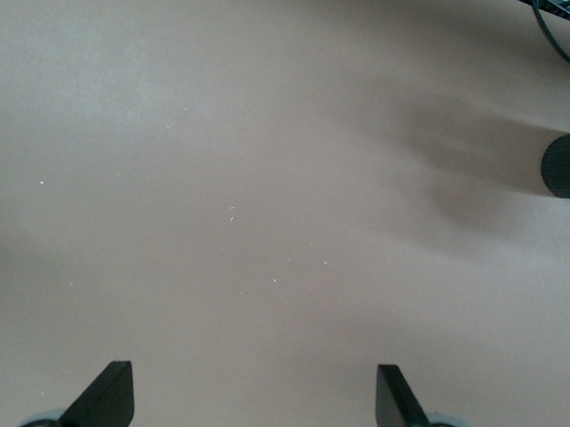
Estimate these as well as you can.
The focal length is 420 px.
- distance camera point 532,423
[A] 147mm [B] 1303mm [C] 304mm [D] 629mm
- D
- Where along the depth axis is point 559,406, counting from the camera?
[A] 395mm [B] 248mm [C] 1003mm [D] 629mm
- D
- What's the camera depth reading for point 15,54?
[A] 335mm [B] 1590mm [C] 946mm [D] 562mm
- D
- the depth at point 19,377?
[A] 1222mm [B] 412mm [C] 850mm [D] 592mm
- D
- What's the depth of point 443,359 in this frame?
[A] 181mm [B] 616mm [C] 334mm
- B
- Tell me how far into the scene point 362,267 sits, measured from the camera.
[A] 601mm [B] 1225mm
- A
